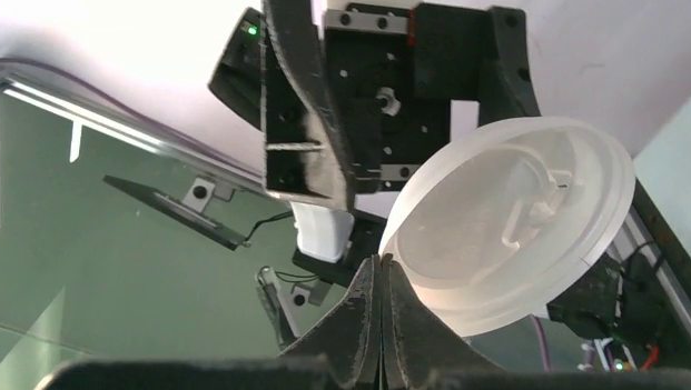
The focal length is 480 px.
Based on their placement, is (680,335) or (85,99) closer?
(680,335)

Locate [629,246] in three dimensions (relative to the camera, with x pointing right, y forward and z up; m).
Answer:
(0.384, 0.613, -0.069)

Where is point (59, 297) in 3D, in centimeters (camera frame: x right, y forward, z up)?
(-79.5, 139.3, -28.7)

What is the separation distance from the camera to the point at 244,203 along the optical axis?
0.918 meters

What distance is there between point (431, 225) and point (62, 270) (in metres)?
1.446

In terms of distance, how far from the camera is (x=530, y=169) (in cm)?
15.3

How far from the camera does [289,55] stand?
0.212 meters

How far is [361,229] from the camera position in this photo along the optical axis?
2.039 ft

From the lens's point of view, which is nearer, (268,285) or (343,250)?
(343,250)

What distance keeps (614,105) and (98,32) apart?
78.1cm

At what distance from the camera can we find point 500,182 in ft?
0.507

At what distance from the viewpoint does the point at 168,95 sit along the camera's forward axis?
79.4cm

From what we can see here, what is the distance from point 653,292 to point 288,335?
0.586 meters

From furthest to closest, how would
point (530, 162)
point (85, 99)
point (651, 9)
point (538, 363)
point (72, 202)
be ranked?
1. point (72, 202)
2. point (85, 99)
3. point (538, 363)
4. point (651, 9)
5. point (530, 162)

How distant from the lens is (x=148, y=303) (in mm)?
1360

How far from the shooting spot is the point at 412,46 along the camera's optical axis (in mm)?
258

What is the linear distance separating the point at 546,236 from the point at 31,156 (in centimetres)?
130.9

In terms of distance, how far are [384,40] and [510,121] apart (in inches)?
5.33

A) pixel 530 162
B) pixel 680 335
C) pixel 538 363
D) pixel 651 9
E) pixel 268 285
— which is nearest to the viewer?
pixel 530 162

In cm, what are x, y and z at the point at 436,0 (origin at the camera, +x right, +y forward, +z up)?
(12.6, 65.5, 26.6)

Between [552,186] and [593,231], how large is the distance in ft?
0.080

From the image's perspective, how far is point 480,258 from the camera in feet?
0.563

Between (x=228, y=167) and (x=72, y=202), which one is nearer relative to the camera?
(x=228, y=167)
